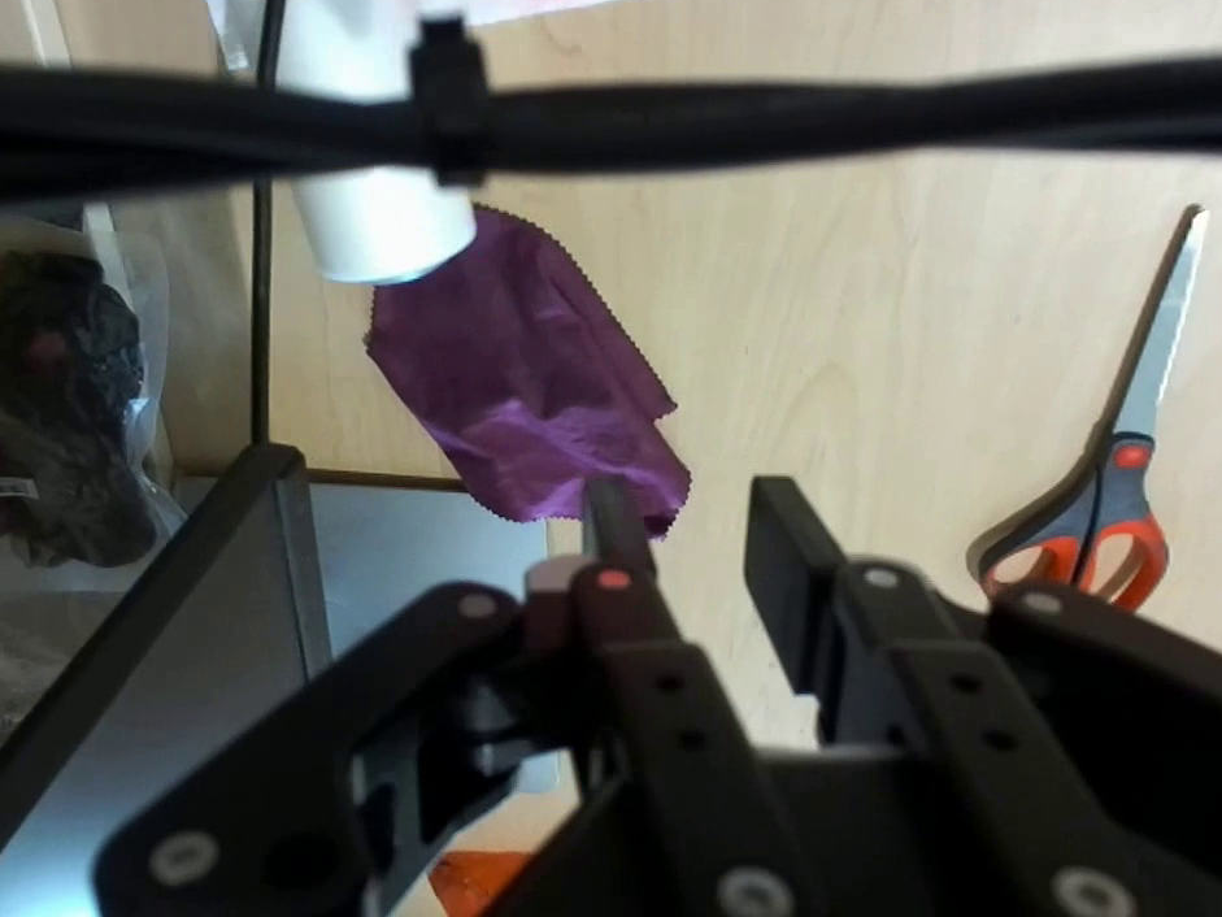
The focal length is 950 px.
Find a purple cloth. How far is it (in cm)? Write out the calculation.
Pixel: (516, 369)
Opposite edges: (449, 460), (624, 331)
Size in pixels = √((624 - 449)² + (460 - 331)²) = 217 px
True size ≈ 10.7 cm
Depth = focal length · true size / size in pixels = 950 · 10.7 / 217 = 46.8 cm
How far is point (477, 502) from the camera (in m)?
0.484
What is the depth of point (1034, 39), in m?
0.331
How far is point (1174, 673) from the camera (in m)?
0.107
